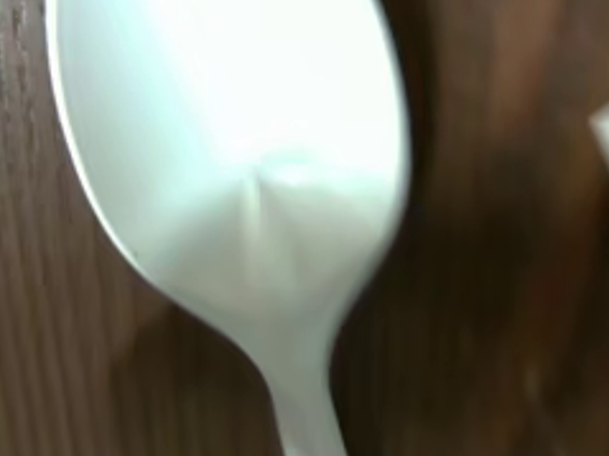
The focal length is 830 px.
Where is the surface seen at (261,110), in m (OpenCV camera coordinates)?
(-0.005, -0.013, 0.095)

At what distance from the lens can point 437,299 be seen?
0.116 m

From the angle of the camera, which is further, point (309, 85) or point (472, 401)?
point (472, 401)

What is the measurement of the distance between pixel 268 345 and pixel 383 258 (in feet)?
0.064

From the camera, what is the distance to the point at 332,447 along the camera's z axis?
12.4cm

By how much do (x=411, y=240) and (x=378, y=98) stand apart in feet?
0.085

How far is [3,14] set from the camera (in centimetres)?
9.8

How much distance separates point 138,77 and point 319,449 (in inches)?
2.48

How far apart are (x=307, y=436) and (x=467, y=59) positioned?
5.9cm

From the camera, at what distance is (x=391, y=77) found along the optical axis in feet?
0.302

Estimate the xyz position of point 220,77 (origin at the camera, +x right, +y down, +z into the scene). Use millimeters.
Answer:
(-10, -17, 93)

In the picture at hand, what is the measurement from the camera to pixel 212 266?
10.5 centimetres

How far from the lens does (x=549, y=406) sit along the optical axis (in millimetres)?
125

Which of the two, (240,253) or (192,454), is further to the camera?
(192,454)

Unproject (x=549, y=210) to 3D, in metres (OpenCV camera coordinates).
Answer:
(0.032, -0.002, 0.112)

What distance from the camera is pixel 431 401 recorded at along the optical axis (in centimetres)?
12.4

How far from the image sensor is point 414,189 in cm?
11.0

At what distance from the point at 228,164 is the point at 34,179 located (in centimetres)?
2.7

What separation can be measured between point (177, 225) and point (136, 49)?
0.073 ft

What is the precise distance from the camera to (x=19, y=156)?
105 mm
